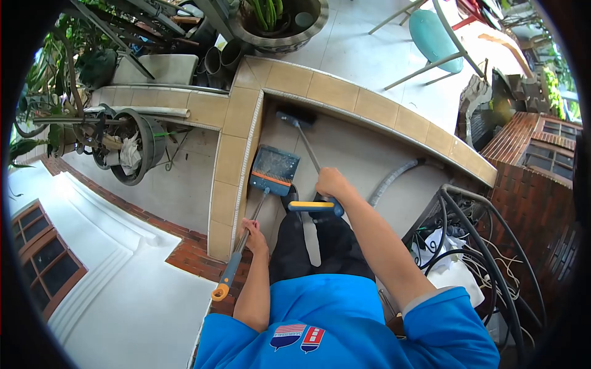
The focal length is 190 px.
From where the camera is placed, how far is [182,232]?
117.7 centimetres

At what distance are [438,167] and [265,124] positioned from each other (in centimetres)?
122.5

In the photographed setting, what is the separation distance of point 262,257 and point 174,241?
0.936 meters

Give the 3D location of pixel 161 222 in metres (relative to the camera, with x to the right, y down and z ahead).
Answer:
(-1.069, 0.343, 1.161)

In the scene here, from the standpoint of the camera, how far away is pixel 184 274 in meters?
0.835

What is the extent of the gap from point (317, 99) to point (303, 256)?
2.305 ft

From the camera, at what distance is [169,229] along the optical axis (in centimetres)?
114.6

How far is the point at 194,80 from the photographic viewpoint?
36.87 inches

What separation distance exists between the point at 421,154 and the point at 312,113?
72.5cm

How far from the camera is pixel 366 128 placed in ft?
3.179

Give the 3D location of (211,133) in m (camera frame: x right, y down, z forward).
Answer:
(-0.545, -0.277, 1.071)

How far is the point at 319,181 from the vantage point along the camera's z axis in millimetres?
462

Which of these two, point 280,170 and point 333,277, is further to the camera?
point 280,170

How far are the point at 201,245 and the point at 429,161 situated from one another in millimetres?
1691

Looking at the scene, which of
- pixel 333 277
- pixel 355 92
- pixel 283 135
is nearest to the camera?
pixel 333 277

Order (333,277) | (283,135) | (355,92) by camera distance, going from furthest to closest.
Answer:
1. (283,135)
2. (355,92)
3. (333,277)

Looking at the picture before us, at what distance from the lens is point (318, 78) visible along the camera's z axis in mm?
827

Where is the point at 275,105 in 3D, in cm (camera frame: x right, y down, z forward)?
(-13.6, -41.9, 102.8)

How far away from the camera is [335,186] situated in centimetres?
42.2

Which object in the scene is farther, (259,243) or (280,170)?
(280,170)

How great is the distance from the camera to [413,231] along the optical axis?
2.570 feet

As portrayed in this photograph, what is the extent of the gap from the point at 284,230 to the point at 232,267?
18.55 inches

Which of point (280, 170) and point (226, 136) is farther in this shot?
point (280, 170)
